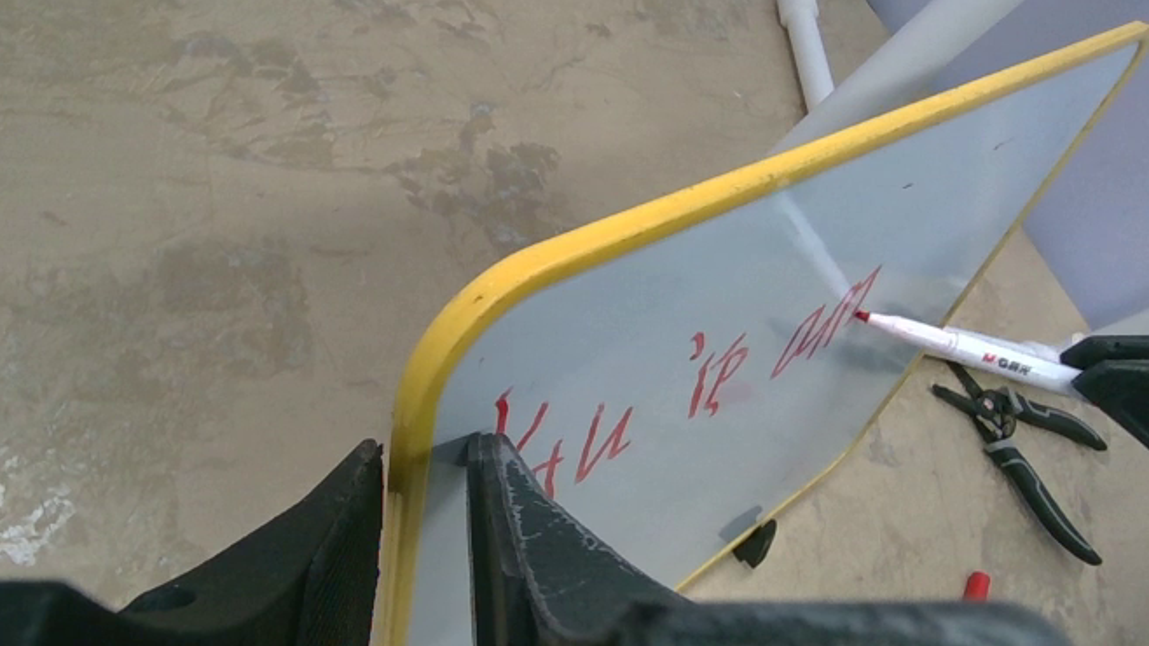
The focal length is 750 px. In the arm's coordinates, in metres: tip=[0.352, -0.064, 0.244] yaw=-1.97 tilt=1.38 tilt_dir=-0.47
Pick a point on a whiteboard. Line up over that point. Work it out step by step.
Whiteboard: at (667, 336)
Spot straight below the gripper: (435, 447)
Error right in the picture: about 0.056 m
Error up in the picture: about 0.034 m
Picture right, in the arm's axes = (cos(yaw), sin(yaw)) = (cos(-1.97), sin(-1.97)) = (-0.389, -0.921)
Picture up, in the arm's axes = (-sin(yaw), cos(yaw)) = (0.921, -0.389)
Move = error right * picture right + error up * picture up = 0.056 * (-0.389, -0.921) + 0.034 * (0.921, -0.389) = (0.010, -0.065) m
Goal = tip + move = (0.352, -0.064) + (0.010, -0.065) = (0.362, -0.129) m
Length of the move = sqrt(0.010^2 + (-0.065)^2) = 0.066 m
Lined up before moving (within 0.02 m)? 0.066 >= 0.02, so no
